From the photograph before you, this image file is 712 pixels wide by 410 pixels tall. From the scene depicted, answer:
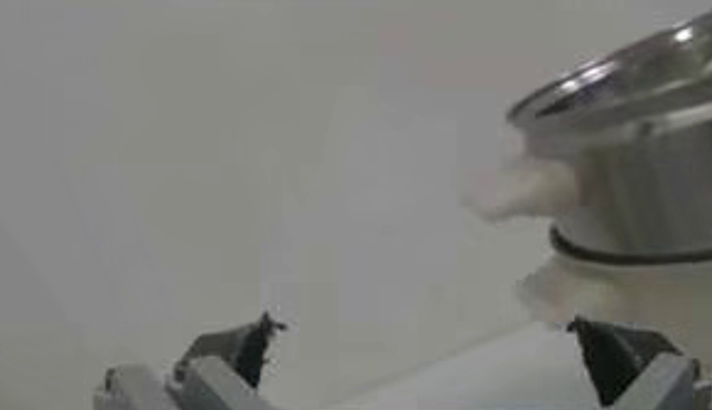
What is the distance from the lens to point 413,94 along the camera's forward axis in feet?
2.350

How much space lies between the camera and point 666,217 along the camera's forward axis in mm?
324

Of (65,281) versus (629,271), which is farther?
(65,281)

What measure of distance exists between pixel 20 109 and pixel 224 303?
0.252m

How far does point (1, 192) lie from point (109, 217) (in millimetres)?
99

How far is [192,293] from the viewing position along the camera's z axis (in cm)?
75.7

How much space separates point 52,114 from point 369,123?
0.928ft

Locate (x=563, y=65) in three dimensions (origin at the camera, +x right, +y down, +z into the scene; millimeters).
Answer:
(185, -125, 708)

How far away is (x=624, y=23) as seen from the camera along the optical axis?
2.296ft

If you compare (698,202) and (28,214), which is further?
(28,214)

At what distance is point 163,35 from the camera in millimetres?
709

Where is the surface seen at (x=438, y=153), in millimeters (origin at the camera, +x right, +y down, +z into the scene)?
(75, -47, 726)

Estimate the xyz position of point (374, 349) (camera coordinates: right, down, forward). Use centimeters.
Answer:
(1.8, 13.3, 76.5)

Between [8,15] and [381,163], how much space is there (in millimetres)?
353

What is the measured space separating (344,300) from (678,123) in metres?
0.487

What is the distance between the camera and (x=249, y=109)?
0.722m

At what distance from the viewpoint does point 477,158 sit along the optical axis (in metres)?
0.727

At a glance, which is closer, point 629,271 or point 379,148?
point 629,271

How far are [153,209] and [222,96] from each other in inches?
4.77

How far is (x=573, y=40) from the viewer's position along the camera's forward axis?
0.704 metres

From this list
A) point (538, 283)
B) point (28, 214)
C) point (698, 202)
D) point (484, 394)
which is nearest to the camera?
point (698, 202)

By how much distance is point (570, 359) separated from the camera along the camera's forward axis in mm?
651

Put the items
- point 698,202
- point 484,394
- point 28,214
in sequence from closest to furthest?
point 698,202 < point 484,394 < point 28,214
